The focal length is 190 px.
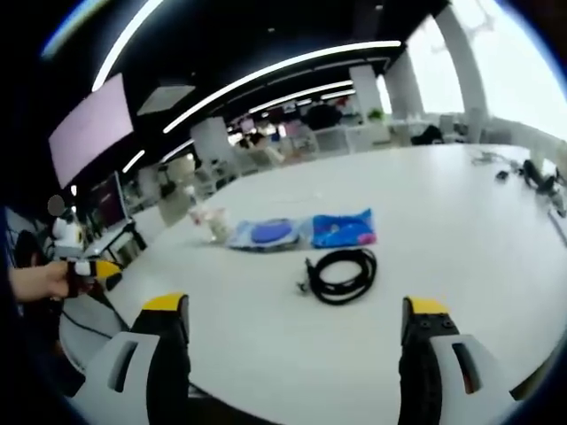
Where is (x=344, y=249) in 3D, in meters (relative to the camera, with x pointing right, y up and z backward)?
(0.097, -0.062, -0.342)

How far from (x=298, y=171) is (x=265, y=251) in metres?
0.685

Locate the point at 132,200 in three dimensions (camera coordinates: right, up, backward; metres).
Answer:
(-4.457, 0.438, -3.799)

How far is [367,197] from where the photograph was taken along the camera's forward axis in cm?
49.8

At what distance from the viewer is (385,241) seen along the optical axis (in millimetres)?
320

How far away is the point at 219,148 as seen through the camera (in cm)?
503.1

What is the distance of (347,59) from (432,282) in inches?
218.20

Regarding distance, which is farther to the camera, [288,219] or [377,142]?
[377,142]

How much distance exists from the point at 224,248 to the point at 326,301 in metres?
0.327

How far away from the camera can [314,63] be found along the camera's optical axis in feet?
12.090

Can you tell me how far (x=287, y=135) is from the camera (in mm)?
3402

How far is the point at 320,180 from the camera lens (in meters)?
0.759

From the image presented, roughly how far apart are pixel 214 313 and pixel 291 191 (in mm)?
537

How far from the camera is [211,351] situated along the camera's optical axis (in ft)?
0.667

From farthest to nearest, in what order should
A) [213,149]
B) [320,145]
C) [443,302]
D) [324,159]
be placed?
[213,149] → [320,145] → [324,159] → [443,302]

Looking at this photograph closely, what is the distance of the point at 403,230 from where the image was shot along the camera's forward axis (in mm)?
327

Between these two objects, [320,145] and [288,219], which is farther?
[320,145]

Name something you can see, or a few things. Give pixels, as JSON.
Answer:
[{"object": "cable", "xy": [341, 273]}]
